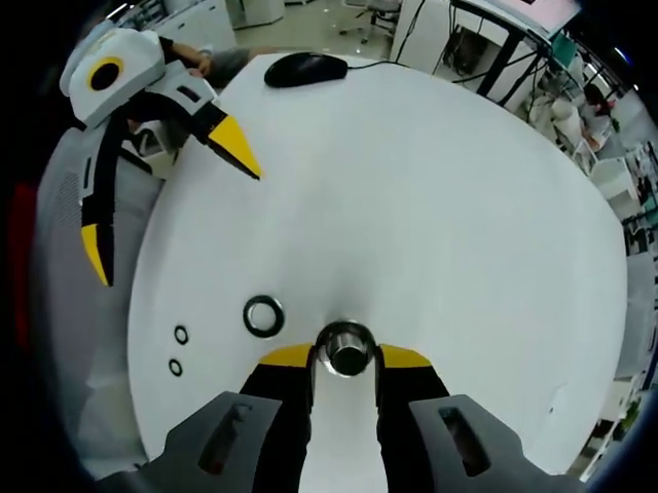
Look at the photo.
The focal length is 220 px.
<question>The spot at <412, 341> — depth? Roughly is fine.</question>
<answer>0.16 m.</answer>
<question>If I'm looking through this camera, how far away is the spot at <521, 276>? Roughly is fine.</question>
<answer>0.17 m.</answer>
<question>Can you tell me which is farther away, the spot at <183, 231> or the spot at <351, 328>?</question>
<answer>The spot at <183, 231>.</answer>
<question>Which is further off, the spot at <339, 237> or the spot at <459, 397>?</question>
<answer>The spot at <339, 237>.</answer>
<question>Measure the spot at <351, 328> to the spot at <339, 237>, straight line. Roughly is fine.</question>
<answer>0.08 m.</answer>
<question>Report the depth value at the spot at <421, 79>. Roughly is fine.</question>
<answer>0.23 m.</answer>
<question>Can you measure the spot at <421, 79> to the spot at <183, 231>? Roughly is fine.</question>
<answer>0.37 m.</answer>
